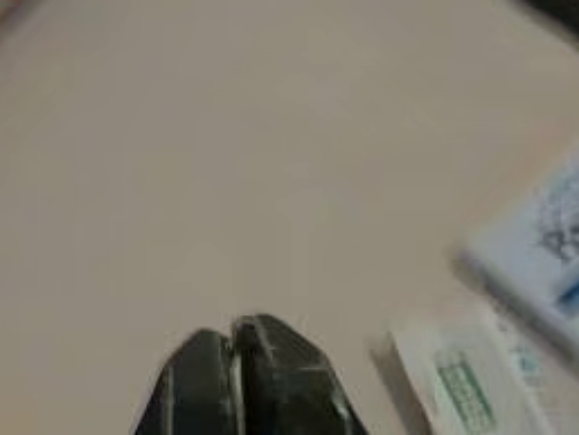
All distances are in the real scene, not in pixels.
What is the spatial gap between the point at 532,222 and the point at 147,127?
15.1 centimetres

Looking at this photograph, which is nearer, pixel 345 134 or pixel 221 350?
pixel 221 350

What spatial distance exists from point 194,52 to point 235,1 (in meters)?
0.062

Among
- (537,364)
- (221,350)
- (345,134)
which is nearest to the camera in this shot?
(221,350)

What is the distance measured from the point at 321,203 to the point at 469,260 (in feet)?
0.188

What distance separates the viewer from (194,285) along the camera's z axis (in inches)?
12.04

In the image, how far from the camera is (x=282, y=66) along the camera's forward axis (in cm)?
42.7

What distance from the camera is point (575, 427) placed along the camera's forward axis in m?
0.265

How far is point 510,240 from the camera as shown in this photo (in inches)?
12.94

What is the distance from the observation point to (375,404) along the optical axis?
278mm

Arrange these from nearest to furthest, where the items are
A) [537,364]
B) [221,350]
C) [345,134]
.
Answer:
[221,350] < [537,364] < [345,134]

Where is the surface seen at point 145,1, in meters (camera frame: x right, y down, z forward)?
(-0.072, -0.108, 0.463)

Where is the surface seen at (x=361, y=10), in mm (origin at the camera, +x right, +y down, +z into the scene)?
(36, -105, 482)

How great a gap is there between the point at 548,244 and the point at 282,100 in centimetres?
13.3

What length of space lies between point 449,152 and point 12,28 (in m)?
0.204

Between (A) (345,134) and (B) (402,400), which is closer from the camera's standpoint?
(B) (402,400)

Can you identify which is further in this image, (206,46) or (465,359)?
(206,46)

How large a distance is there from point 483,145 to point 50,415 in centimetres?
21.7

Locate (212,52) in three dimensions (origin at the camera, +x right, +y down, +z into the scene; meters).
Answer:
(-0.035, -0.075, 0.429)

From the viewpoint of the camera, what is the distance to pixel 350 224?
339 millimetres

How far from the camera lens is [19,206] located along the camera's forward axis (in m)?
0.323

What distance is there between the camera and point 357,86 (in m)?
0.419

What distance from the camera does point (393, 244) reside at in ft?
1.095
